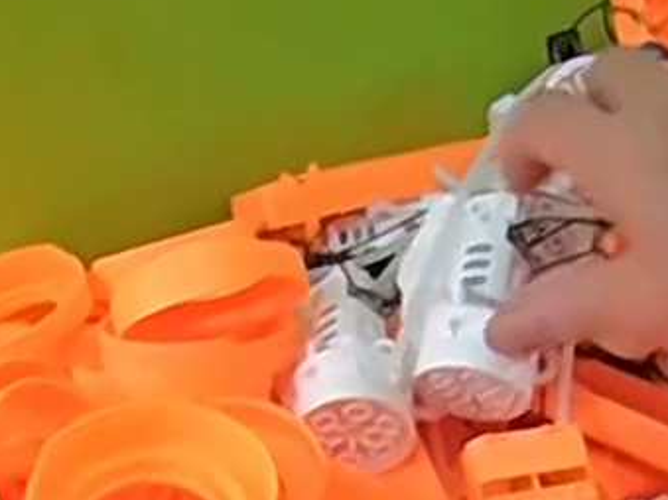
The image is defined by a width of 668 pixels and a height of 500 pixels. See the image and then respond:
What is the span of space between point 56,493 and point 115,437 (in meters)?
0.020

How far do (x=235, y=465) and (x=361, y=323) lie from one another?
0.086m

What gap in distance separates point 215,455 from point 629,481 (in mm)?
141

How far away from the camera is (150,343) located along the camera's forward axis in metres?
0.399

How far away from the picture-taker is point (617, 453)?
1.388 ft

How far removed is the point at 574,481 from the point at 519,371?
0.122ft

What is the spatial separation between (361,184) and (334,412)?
114 millimetres

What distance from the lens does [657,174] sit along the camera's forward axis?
0.340m

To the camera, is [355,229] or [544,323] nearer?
[544,323]

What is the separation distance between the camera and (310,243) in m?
0.487

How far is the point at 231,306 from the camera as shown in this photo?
408 mm

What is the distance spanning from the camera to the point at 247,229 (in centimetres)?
47.9

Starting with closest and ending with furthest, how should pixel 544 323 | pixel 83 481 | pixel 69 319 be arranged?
pixel 83 481
pixel 544 323
pixel 69 319

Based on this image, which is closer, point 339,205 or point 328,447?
point 328,447

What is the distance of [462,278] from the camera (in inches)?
16.26

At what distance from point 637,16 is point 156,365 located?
19.5cm

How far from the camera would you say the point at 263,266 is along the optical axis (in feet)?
1.335

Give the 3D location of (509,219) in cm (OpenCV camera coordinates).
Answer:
(5.3, -0.9, 42.3)

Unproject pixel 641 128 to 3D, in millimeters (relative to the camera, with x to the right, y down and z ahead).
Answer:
(77, -30, 350)

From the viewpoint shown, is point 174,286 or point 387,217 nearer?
point 174,286

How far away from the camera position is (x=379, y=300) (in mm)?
434

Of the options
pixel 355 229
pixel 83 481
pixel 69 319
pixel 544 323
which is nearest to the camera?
pixel 83 481

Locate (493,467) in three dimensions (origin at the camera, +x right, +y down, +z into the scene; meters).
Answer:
(0.043, 0.059, 0.379)
